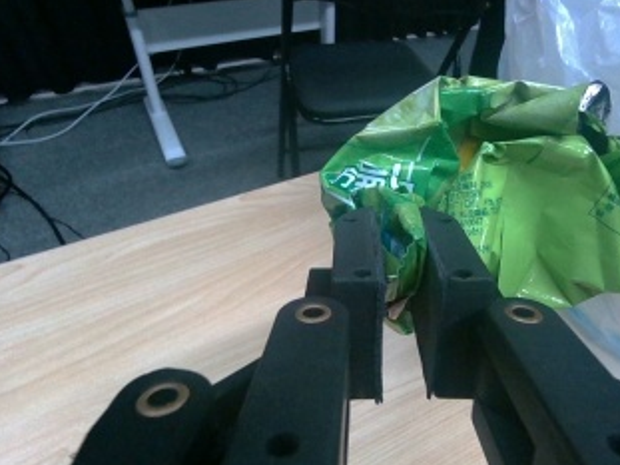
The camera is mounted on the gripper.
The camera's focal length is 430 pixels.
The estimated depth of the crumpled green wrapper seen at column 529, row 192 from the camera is 12 cm.
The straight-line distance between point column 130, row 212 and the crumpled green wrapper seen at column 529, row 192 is 140 cm.
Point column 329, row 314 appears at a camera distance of 7 cm.
